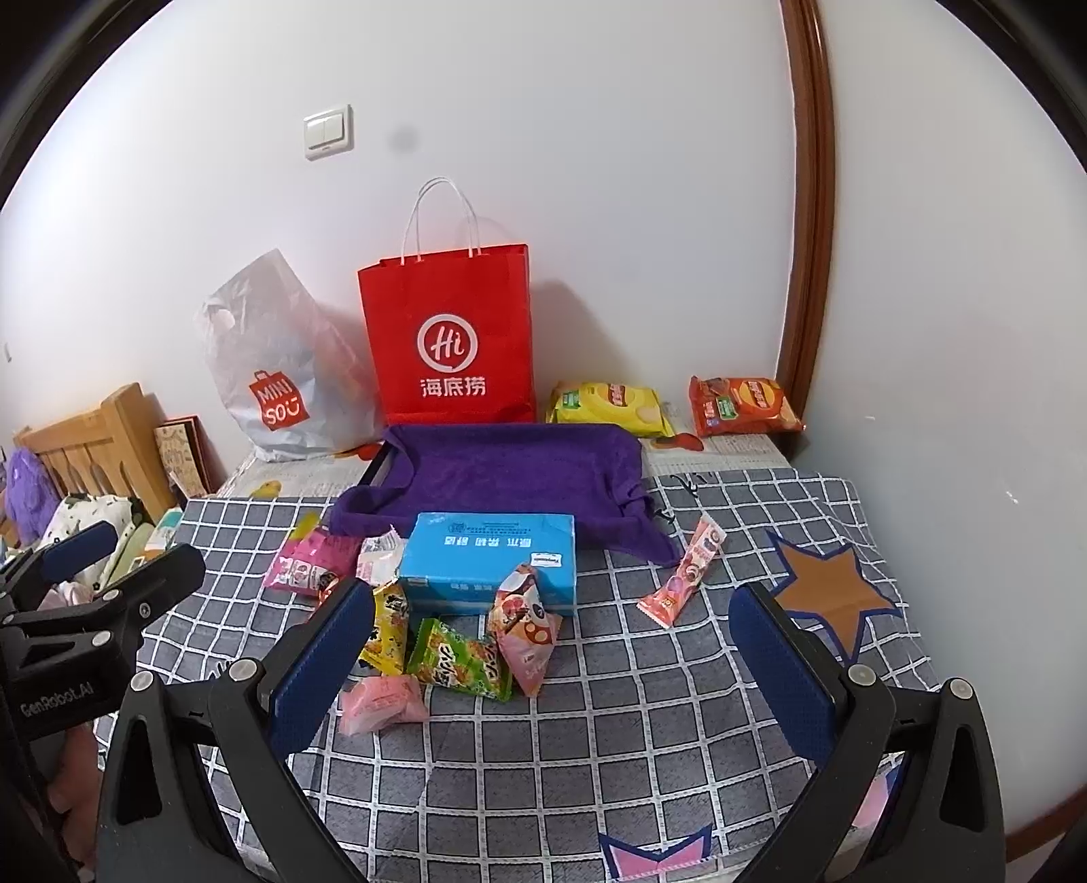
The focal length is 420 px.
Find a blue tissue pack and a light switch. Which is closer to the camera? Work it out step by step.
Blue tissue pack: pixel (458, 556), depth ~ 35.1 cm
Light switch: pixel (333, 133), depth ~ 44.3 cm
Compare the depths: 35.1 < 44.3
Closer: blue tissue pack
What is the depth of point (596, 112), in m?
0.467
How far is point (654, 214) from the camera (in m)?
0.560
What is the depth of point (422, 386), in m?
0.571
